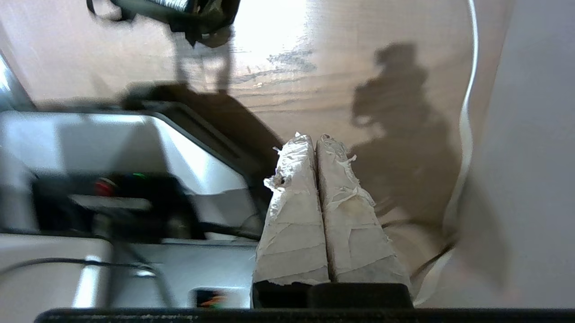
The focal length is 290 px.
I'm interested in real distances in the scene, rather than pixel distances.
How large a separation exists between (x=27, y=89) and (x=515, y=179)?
1.065 meters

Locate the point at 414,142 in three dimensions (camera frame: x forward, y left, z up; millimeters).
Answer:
(653, -282, 46)

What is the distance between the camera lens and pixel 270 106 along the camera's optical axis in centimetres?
64.6

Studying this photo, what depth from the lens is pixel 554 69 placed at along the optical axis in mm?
439

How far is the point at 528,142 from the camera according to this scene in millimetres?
495

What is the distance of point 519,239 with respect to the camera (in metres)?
0.525

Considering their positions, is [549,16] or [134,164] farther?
[134,164]

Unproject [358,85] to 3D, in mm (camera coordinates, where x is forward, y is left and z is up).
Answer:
(609, -144, 164)

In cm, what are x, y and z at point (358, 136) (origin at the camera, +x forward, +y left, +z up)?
(65.9, -15.5, 6.1)

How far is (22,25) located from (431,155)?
3.092 feet

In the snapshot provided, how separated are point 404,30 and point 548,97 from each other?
262mm

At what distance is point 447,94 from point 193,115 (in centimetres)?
54.3

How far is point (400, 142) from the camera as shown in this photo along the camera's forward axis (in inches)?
25.85

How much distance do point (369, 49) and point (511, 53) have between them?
0.834 ft

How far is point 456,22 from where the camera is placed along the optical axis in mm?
544

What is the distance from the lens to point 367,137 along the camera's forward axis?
2.159 ft

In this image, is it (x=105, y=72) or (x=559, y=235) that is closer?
(x=559, y=235)

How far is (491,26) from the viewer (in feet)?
1.776

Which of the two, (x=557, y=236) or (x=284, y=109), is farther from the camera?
(x=284, y=109)

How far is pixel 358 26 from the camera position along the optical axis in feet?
1.844

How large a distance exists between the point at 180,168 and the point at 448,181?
0.611 metres
